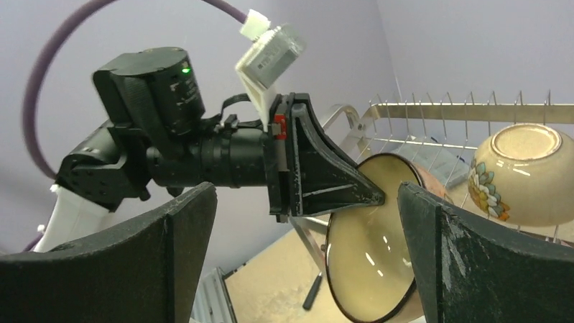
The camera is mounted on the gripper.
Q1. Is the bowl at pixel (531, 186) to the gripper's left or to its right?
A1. Right.

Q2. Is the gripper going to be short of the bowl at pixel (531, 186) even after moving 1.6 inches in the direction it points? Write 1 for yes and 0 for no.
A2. 1

